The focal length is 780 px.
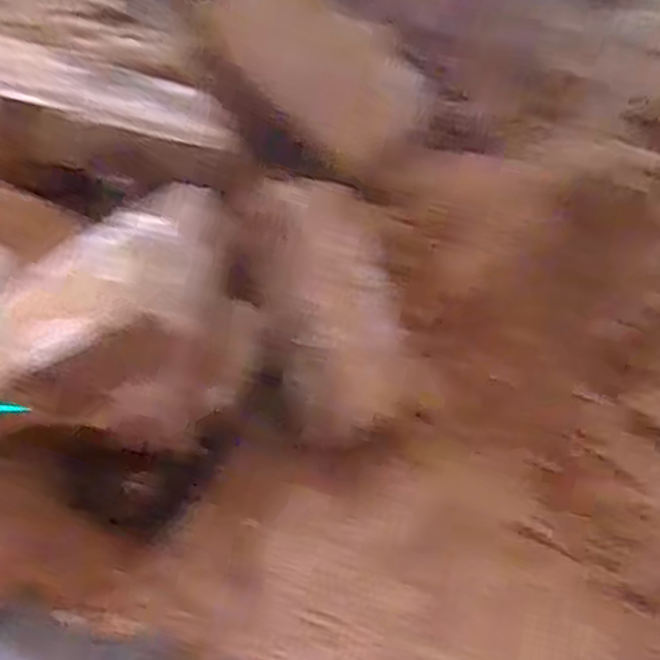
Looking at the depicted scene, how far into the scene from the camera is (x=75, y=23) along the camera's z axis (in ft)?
2.76

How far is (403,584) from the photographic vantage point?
67.6 cm

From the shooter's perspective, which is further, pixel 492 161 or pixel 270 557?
pixel 492 161

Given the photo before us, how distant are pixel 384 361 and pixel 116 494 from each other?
276 millimetres

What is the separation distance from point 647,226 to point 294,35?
413mm

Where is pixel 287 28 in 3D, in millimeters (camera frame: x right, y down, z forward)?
(-45, -317, 841)

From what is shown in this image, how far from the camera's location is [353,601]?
0.67 m

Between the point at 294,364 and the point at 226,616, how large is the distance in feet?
0.74

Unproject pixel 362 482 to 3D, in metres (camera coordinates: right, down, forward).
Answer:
(0.030, 0.138, 0.706)

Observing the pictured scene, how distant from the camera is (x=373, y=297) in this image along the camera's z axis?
0.73m

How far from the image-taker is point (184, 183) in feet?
2.58

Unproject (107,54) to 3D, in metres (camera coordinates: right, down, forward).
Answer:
(-0.236, -0.292, 0.836)

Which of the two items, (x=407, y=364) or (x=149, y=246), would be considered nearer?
(x=149, y=246)

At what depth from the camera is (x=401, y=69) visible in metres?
0.81

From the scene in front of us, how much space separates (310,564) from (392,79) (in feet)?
1.60

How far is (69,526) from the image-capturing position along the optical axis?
27.54 inches

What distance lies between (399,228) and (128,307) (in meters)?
0.28

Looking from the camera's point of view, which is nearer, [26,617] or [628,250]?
[26,617]

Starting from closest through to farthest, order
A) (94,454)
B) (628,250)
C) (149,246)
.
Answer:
(149,246) < (94,454) < (628,250)

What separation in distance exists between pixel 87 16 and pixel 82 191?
23.6 centimetres

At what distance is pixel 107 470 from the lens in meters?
0.71

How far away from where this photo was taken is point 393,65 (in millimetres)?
816

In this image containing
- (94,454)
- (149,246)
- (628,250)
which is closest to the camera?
(149,246)
